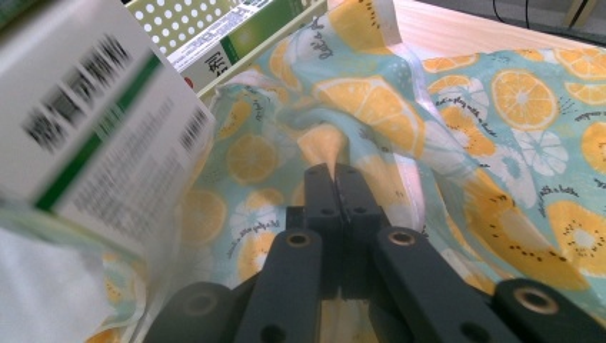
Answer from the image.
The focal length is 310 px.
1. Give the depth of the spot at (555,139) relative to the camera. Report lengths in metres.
About 0.218 m from the camera.
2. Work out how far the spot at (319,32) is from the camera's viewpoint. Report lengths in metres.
Depth: 0.169 m.
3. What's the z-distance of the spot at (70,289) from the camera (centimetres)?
Somewhere near 25.8 cm.
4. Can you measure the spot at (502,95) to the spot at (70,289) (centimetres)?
The distance is about 38.3 cm.
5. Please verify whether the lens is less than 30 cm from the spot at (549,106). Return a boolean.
true
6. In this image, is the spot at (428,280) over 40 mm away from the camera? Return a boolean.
true
